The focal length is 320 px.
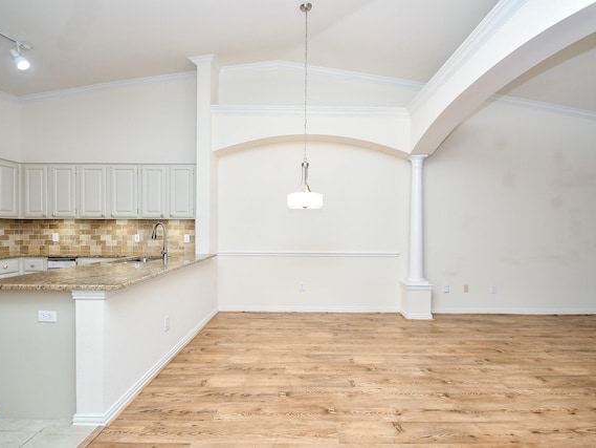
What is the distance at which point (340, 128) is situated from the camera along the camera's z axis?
465 cm

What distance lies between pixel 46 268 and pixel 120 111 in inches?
101

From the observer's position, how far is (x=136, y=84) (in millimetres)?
5103

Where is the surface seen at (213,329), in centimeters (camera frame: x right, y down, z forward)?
(-108, 136, 417)

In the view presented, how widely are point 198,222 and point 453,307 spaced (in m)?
4.06

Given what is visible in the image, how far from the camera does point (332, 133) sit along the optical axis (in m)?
4.65

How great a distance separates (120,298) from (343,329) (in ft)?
8.84

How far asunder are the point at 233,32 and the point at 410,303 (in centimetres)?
435

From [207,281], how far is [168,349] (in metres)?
1.41

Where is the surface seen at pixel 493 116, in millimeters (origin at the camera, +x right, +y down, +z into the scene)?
(3028, -1648, 4836)

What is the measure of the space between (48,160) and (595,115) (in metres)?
8.49

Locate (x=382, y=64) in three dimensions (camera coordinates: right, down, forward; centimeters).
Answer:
(125, -233, 465)

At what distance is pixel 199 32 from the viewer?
3956mm

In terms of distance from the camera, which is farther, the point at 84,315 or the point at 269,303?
the point at 269,303

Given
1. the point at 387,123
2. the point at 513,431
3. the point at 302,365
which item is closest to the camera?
the point at 513,431

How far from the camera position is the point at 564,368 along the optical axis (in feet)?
9.86

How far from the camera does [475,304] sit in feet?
16.1

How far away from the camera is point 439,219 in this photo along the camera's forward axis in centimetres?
494

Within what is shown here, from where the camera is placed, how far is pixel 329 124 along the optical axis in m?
4.66

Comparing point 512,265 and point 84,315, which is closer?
point 84,315

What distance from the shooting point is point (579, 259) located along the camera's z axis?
15.9ft

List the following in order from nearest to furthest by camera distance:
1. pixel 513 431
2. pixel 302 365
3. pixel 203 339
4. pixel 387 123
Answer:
1. pixel 513 431
2. pixel 302 365
3. pixel 203 339
4. pixel 387 123
